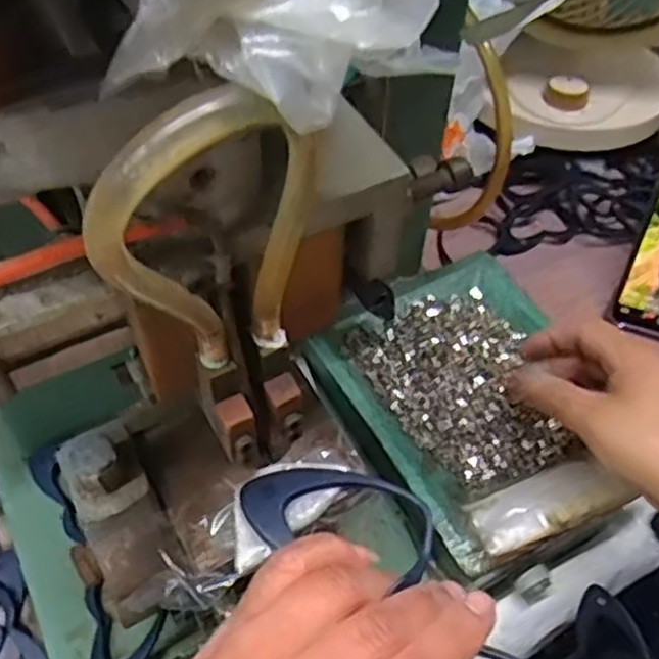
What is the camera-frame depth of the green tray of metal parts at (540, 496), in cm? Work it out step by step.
Edge pixels: (396, 282), (564, 542)
True span parallel to the image plane ≈ 19.3 cm
Span in pixels = √((564 − 396)² + (542 − 282)²) = 310 px
Focal length ≈ 760 px
Distance from the camera = focal length × true span ÷ span in pixels = 760 × 19.3 ÷ 310 = 47.3 cm
